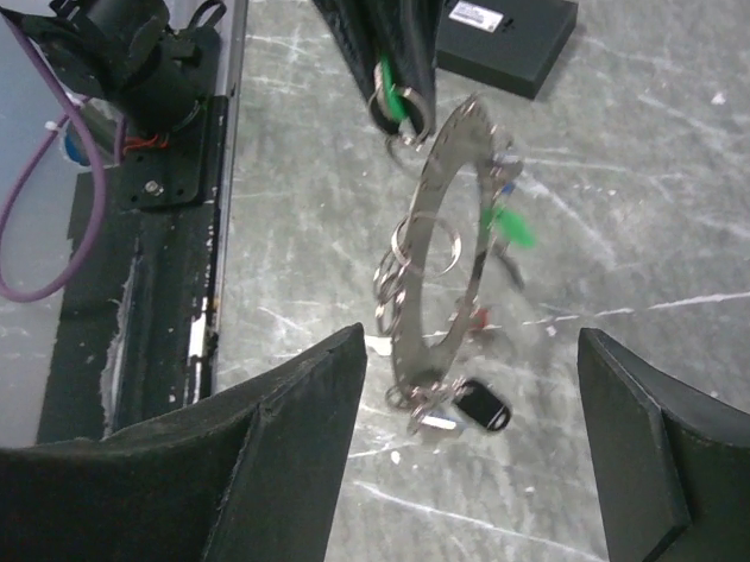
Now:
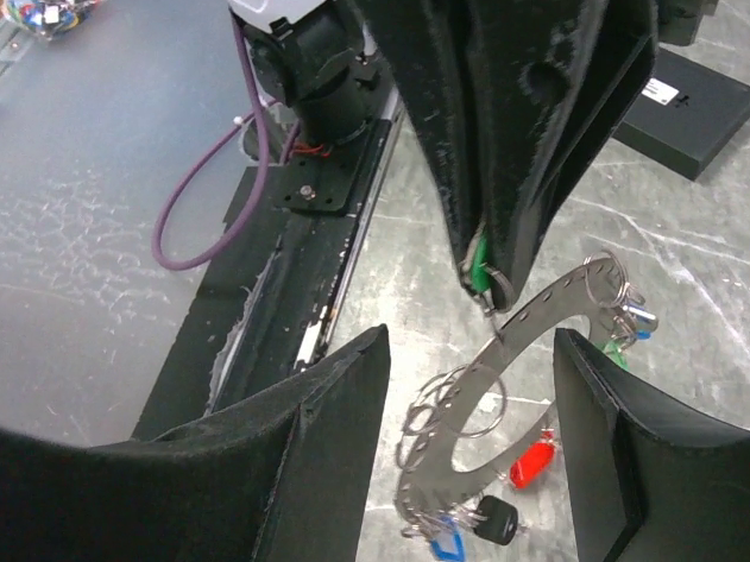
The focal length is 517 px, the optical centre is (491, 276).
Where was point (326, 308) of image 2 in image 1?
[206, 299]
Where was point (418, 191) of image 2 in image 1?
[273, 163]
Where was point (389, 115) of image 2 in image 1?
[223, 90]
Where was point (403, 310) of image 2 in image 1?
[285, 283]
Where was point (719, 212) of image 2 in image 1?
[560, 125]
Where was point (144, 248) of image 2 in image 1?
out of view
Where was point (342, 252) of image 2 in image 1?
[209, 240]
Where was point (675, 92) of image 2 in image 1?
[500, 17]
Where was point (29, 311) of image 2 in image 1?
out of view
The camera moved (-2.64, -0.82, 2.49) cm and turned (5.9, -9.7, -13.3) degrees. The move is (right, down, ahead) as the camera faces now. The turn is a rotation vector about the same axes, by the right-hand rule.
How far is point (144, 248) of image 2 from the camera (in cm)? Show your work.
Same point in image 1: out of view, so can't triangulate
Estimated depth ~ 46.3 cm
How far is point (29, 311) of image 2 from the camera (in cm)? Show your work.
Same point in image 1: out of view, so can't triangulate
Estimated depth ~ 44.4 cm
